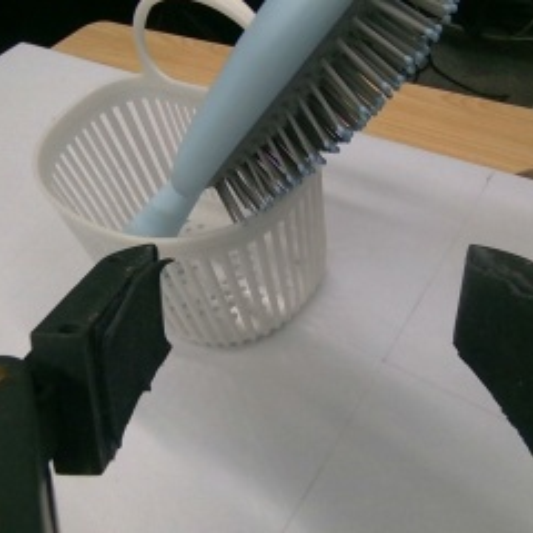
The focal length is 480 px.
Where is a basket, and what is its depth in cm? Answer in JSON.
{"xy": [243, 276], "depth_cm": 20.4}
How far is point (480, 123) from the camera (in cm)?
35.9
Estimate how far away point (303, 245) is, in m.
0.214
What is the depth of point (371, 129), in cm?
37.1
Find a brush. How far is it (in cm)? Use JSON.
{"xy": [327, 54], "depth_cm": 12.1}
